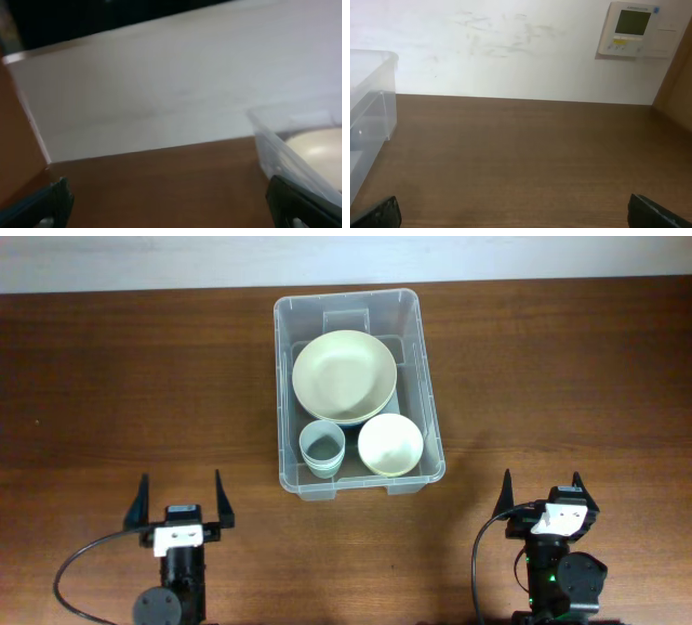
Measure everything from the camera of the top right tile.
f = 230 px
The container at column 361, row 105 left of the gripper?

Yes.

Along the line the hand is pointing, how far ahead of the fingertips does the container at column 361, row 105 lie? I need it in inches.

7.1 inches.

